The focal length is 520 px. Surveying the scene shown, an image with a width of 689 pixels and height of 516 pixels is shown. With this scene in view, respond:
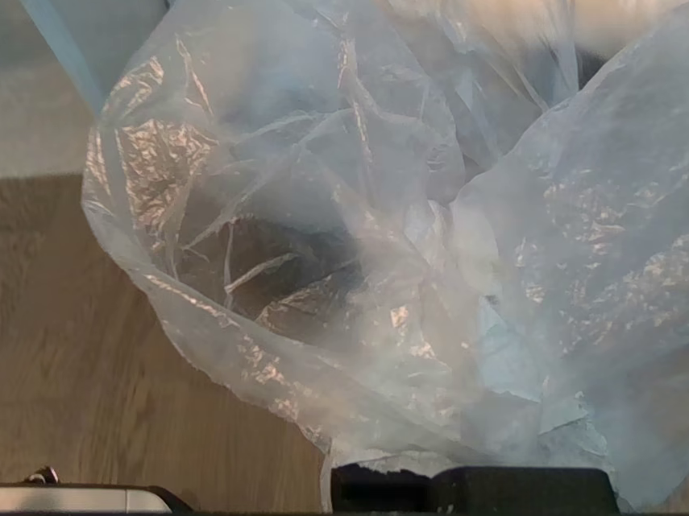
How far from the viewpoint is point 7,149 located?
1.100m

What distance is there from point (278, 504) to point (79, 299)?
1.545 ft

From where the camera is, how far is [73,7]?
32.68 inches

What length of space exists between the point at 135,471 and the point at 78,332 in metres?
0.251

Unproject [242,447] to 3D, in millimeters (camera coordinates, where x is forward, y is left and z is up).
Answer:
(712, 135, -253)

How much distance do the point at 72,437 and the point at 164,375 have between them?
13.8 centimetres

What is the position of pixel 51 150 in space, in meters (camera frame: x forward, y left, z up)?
(1.089, 0.583, 0.216)

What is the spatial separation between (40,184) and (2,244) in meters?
0.139

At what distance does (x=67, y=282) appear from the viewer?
2.945 feet

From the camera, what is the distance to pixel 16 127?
1139 mm

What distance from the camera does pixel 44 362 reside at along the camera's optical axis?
2.677 feet

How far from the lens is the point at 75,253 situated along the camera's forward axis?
3.050 feet

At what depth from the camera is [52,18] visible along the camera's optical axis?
794mm

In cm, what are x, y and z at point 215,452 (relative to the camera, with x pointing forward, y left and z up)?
(71.2, 17.0, -26.0)

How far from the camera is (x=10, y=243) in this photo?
95.8cm

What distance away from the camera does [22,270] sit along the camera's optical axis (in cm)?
92.0
